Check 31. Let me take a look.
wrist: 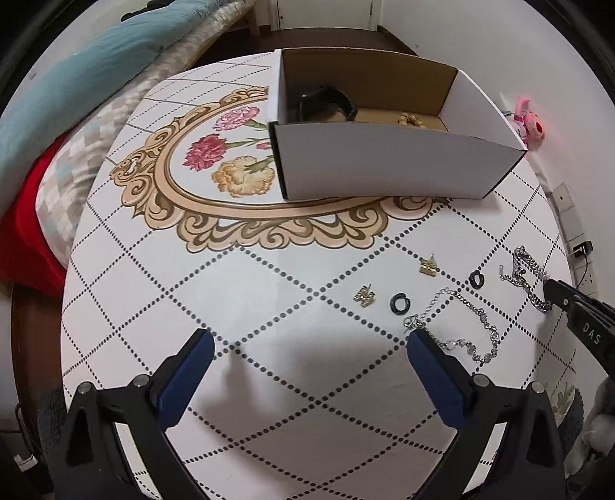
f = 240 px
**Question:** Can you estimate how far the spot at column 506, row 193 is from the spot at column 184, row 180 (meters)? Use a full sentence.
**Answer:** The distance from the spot at column 184, row 180 to the spot at column 506, row 193 is 0.307 meters.

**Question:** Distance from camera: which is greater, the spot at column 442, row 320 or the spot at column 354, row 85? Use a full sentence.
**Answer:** Of the spot at column 442, row 320 and the spot at column 354, row 85, the one sitting further away is the spot at column 354, row 85.

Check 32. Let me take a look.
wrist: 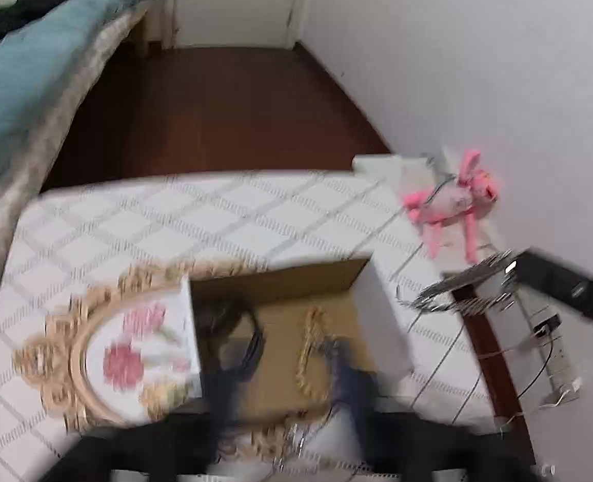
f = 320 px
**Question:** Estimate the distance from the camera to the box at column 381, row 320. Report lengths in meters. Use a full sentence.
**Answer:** Looking through the camera, the box at column 381, row 320 is about 0.283 meters away.

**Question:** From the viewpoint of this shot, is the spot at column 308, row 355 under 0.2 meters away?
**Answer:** no

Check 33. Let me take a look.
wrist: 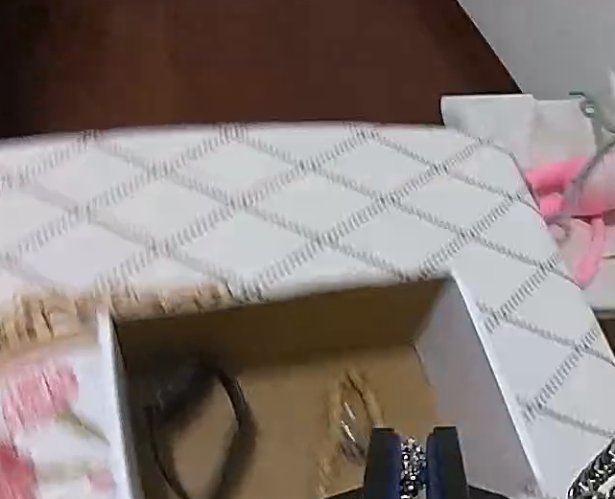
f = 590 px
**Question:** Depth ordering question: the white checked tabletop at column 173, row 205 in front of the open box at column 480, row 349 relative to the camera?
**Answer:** no

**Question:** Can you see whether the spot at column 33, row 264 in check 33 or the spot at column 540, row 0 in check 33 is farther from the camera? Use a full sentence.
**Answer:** Of the spot at column 33, row 264 in check 33 and the spot at column 540, row 0 in check 33, the one farther from the camera is the spot at column 540, row 0 in check 33.

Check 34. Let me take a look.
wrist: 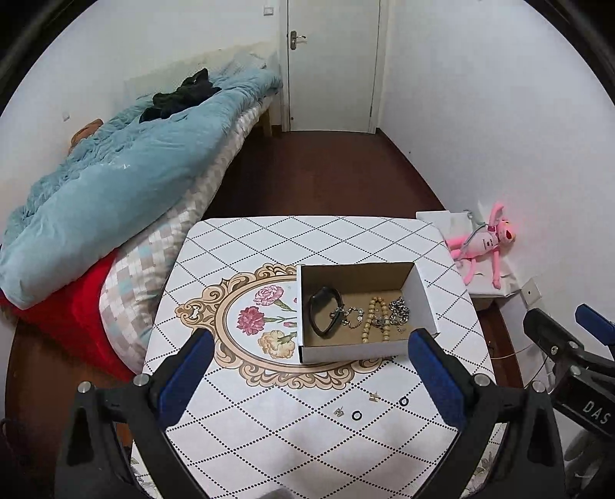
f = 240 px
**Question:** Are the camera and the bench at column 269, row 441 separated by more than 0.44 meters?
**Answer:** no

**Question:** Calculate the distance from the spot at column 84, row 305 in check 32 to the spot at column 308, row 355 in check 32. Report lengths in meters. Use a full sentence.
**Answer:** Going straight from the spot at column 84, row 305 in check 32 to the spot at column 308, row 355 in check 32 covers 0.238 meters.

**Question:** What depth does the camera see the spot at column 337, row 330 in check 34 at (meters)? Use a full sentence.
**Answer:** The range from the camera to the spot at column 337, row 330 in check 34 is 0.333 meters.

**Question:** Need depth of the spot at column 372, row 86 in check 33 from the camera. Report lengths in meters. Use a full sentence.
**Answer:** Looking through the camera, the spot at column 372, row 86 in check 33 is about 1.241 meters away.

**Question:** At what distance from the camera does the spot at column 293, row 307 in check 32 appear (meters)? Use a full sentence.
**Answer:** Looking through the camera, the spot at column 293, row 307 in check 32 is about 0.320 meters away.

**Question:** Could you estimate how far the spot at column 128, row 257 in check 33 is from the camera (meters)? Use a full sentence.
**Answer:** The distance from the camera to the spot at column 128, row 257 in check 33 is 0.355 meters.

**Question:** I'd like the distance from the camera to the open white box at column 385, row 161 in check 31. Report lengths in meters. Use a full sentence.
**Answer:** The distance from the camera to the open white box at column 385, row 161 in check 31 is 0.128 meters.

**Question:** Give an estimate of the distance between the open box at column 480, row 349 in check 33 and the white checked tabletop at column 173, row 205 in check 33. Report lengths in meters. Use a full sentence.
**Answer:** distance from the open box at column 480, row 349 in check 33 to the white checked tabletop at column 173, row 205 in check 33 is roughly 0.219 meters

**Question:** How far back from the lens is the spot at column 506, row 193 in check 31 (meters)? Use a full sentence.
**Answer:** The distance from the camera to the spot at column 506, row 193 in check 31 is 0.170 meters.

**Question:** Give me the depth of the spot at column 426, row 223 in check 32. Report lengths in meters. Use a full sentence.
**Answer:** The spot at column 426, row 223 in check 32 appears at a camera distance of 0.850 meters.

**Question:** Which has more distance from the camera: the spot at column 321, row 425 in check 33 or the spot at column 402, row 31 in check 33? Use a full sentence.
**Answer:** Measured from the camera, the farther of the spot at column 402, row 31 in check 33 and the spot at column 321, row 425 in check 33 is the spot at column 402, row 31 in check 33.

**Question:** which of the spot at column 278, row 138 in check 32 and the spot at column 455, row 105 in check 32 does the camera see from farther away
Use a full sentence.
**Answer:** When the spot at column 278, row 138 in check 32 and the spot at column 455, row 105 in check 32 are compared by camera distance, the farther is the spot at column 278, row 138 in check 32.

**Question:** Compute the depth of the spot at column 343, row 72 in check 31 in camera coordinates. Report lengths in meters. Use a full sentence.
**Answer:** In camera coordinates, the spot at column 343, row 72 in check 31 has a depth of 0.159 meters.

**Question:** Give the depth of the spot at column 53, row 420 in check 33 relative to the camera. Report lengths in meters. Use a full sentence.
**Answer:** The camera is separated from the spot at column 53, row 420 in check 33 by 0.284 meters.

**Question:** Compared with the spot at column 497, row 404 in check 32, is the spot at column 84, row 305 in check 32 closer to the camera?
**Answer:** yes

